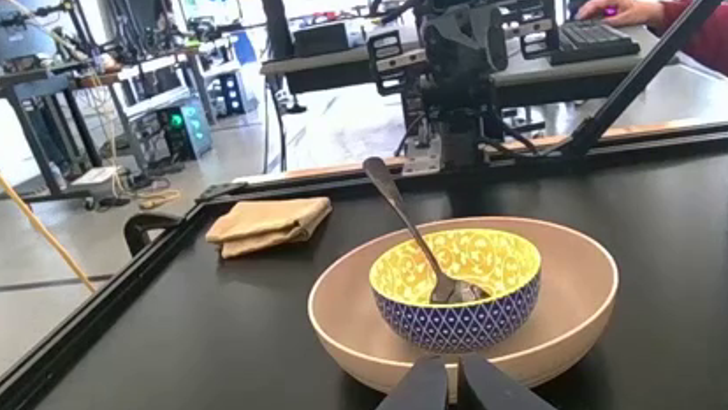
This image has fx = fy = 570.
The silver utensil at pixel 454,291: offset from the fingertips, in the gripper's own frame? 28 millimeters to the right; 93 millimeters down; 299 millimeters forward
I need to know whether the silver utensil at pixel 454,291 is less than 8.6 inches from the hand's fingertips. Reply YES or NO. NO
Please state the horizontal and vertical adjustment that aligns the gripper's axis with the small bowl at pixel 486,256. 54 millimeters to the right; 74 millimeters down
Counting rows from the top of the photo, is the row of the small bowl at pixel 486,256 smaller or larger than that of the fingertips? smaller
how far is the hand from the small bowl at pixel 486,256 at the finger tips ~340 millimeters
